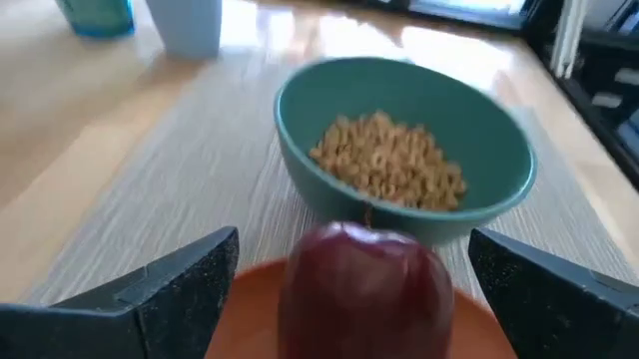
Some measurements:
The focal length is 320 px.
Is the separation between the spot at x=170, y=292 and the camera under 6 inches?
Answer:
Yes.
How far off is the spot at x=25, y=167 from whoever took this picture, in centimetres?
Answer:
21.7 centimetres.
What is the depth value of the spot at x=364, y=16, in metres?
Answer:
0.486 metres.
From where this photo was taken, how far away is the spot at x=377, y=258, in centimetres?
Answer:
10.9 centimetres.
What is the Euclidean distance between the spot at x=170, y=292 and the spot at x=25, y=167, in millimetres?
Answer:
228 millimetres.
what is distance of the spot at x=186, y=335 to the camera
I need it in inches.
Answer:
3.0 inches.
